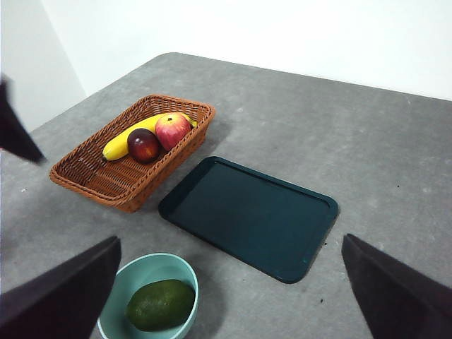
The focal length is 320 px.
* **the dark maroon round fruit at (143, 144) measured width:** 6.5 cm
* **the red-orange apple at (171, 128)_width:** 6.6 cm
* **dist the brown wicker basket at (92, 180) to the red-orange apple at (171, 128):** 18.0 cm
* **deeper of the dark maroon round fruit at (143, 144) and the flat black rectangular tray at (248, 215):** the dark maroon round fruit
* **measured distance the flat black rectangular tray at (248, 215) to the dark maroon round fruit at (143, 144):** 23.8 cm
